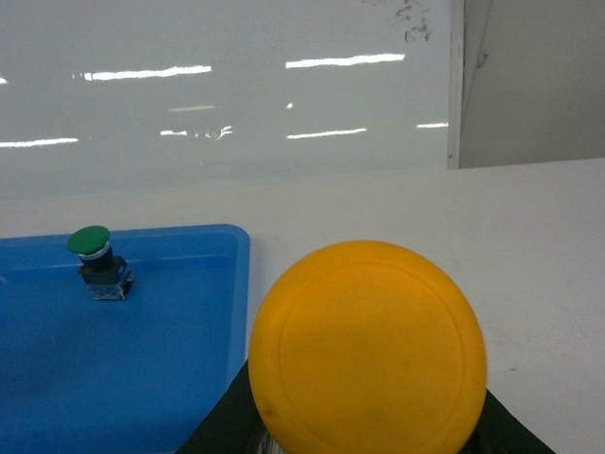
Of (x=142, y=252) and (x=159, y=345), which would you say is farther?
(x=142, y=252)

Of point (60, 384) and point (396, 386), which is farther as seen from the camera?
point (60, 384)

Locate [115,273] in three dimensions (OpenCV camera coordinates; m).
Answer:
(-0.187, 0.047, 0.392)

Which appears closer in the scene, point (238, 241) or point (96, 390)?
point (96, 390)

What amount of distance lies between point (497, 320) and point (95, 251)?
39.7 cm

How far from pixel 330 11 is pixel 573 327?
0.498 m

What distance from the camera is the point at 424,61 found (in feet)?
1.926

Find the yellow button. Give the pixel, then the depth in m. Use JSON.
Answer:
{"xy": [369, 346], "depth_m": 0.064}

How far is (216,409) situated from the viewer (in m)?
0.066

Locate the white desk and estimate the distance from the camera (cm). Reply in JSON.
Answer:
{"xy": [537, 246], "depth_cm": 46.6}

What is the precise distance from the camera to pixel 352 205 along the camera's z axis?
54.3 centimetres

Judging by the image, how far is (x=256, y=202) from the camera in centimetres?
55.4

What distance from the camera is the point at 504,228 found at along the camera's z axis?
494mm

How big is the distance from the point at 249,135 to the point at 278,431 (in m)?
0.561

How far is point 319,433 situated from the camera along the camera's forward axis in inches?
2.38

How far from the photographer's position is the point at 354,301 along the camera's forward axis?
0.215 feet

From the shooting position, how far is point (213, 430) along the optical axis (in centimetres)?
6.1

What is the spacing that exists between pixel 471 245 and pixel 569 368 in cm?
17.0

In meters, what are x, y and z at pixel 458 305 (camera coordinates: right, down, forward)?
(0.027, 0.014, 0.066)
